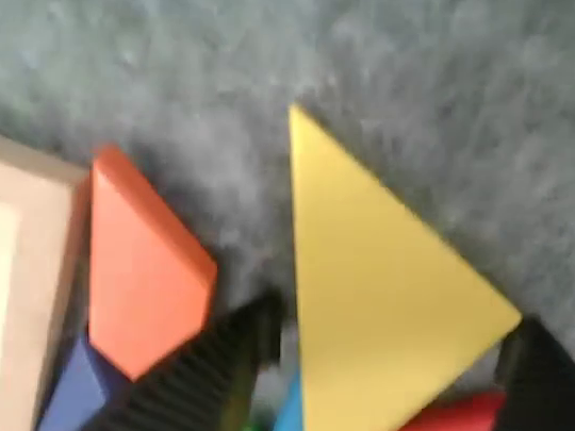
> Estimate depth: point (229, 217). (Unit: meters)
0.103 m
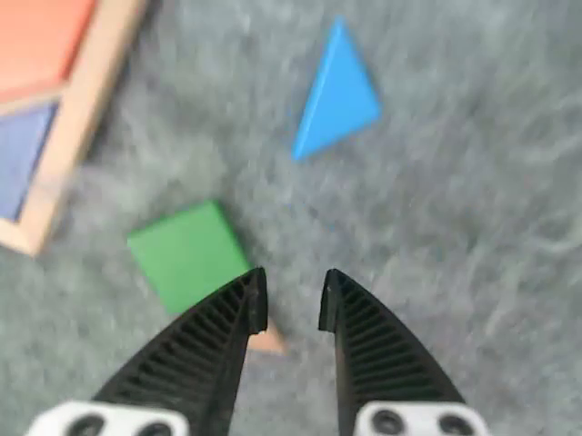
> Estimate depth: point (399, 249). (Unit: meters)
0.159 m
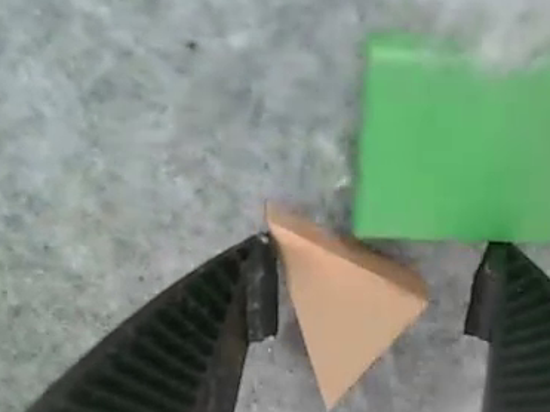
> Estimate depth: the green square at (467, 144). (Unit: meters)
0.105 m
